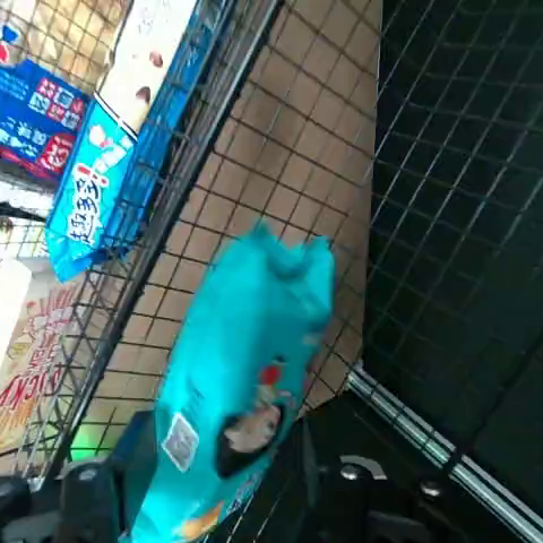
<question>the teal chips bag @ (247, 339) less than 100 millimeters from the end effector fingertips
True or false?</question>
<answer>true</answer>
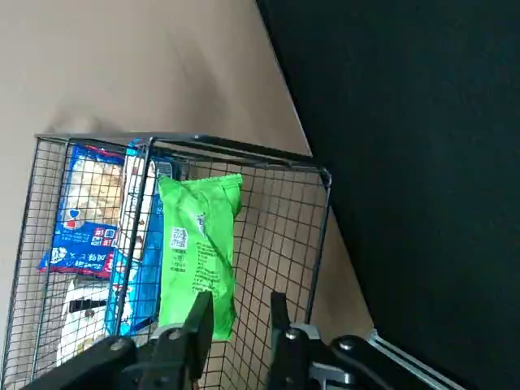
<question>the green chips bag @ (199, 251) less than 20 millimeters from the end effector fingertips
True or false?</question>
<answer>false</answer>
